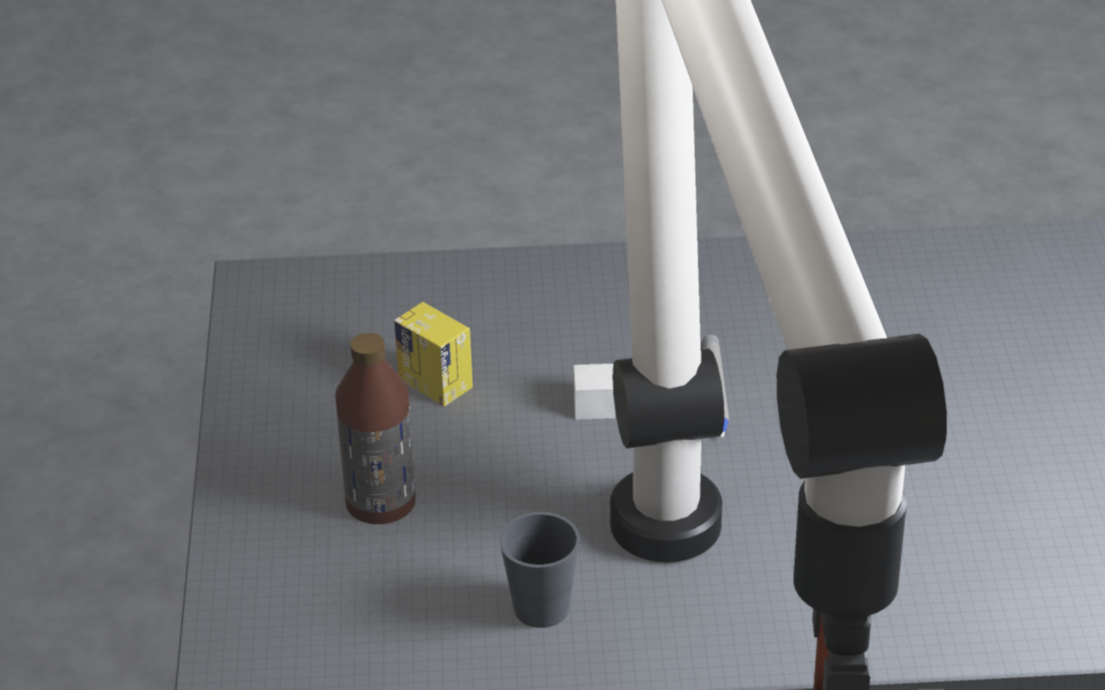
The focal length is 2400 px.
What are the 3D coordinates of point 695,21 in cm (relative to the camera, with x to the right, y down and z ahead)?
(10.0, -22.7, 168.7)

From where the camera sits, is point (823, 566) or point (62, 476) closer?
point (823, 566)

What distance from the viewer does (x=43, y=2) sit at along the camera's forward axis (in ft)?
14.14

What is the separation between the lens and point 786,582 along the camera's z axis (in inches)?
84.12

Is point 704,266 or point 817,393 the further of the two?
point 704,266

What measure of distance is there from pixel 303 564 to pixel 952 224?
1816mm

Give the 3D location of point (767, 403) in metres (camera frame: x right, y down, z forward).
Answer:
(0.209, 0.057, 2.332)

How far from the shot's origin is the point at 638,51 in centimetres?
193.3

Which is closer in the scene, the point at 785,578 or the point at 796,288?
the point at 796,288

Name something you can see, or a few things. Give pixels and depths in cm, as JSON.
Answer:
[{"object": "block", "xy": [593, 392], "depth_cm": 229.6}, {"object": "cup", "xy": [540, 566], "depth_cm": 203.9}]

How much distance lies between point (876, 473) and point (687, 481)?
69.3cm

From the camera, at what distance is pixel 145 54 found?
163.90 inches

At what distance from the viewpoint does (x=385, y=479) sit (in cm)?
217.3

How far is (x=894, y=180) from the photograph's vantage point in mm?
3823

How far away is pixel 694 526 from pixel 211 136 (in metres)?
2.00

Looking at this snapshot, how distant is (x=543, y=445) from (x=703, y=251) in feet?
1.15

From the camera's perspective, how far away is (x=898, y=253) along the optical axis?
252.0 cm

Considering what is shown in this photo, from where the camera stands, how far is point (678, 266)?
6.614 feet
